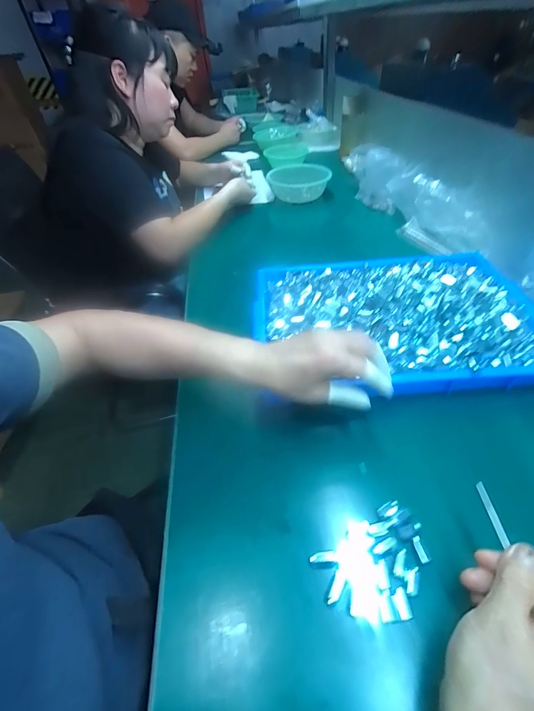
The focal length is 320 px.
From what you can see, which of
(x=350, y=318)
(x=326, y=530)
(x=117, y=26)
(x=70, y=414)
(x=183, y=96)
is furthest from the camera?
(x=183, y=96)

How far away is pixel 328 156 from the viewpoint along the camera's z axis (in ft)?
4.06

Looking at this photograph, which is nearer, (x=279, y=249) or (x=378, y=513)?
(x=378, y=513)

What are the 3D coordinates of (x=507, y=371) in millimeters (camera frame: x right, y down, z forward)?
(308, 17, 391)

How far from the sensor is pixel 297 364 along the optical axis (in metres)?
0.32

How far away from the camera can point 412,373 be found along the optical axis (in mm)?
403

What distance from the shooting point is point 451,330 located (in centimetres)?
41.8

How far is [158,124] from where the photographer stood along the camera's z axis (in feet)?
2.48

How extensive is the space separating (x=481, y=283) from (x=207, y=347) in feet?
1.42

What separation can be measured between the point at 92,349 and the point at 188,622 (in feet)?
0.92

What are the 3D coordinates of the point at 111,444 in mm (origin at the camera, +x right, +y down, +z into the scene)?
(-558, 314, 1210)

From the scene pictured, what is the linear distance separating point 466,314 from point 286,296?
0.26 m

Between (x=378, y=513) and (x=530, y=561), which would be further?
(x=378, y=513)

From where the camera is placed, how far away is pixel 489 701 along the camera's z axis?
20.2cm

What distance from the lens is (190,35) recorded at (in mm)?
1157

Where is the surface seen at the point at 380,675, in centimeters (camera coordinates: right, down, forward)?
(9.0, 25.0, 26.5)

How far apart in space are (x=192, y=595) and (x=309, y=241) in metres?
0.95

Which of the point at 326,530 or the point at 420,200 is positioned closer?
the point at 326,530

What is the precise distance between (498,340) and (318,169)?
0.77 meters

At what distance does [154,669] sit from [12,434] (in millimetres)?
1190

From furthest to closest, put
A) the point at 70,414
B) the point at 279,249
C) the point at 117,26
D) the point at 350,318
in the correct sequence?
the point at 70,414, the point at 279,249, the point at 117,26, the point at 350,318

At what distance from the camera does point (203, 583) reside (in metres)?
0.33

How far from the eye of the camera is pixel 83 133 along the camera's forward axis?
2.131ft
